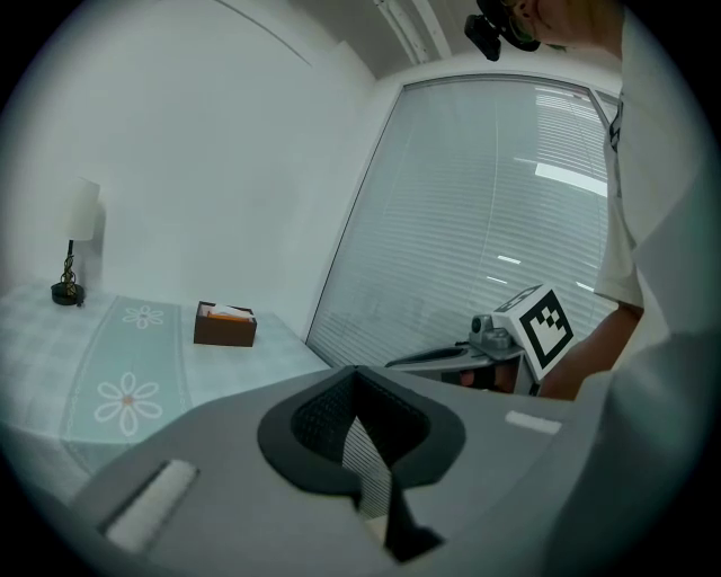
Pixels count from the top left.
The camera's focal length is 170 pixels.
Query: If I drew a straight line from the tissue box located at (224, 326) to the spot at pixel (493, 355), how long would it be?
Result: Estimated: 638 mm.
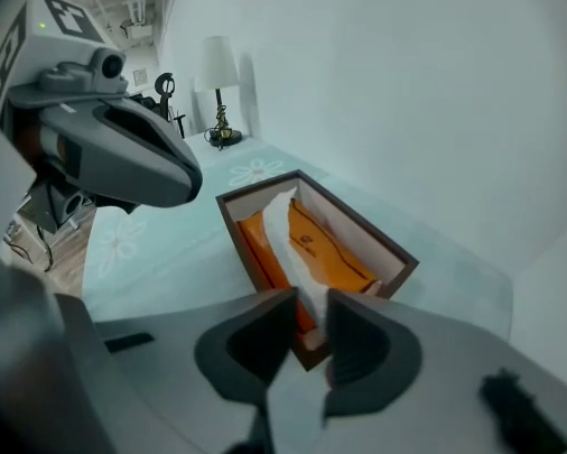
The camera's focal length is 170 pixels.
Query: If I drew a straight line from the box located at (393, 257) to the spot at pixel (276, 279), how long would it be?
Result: Estimated: 118 mm.
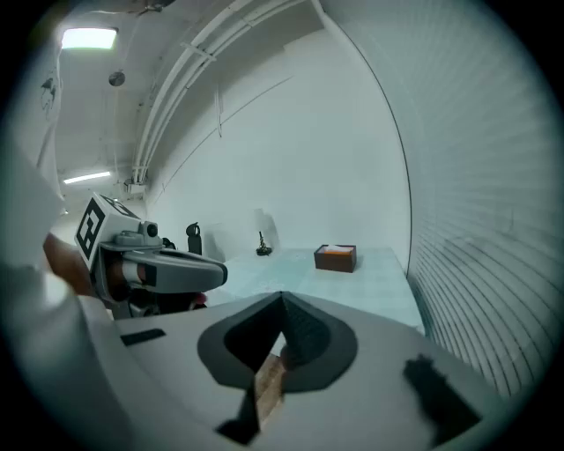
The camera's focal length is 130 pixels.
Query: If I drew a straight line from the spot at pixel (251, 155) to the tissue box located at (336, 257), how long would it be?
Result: Estimated: 1045 mm.
